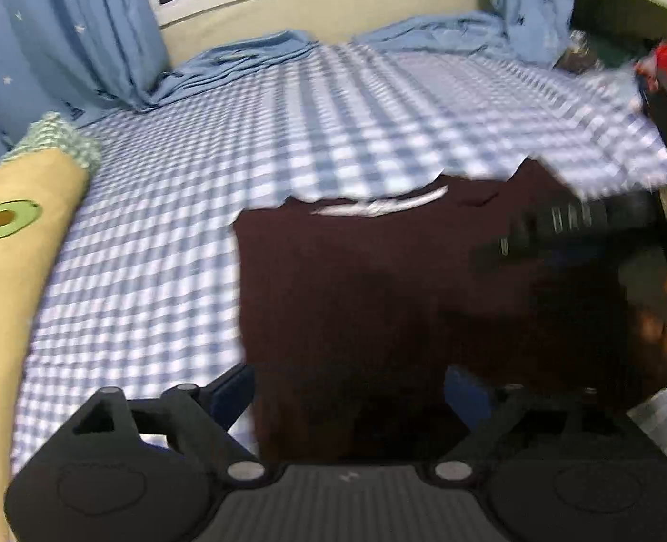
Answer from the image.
farther one between point x=547, y=182 and point x=274, y=371: point x=547, y=182
d(point x=345, y=471, point x=261, y=7) (mm): 1251
point x=261, y=7 observed depth (mm): 902
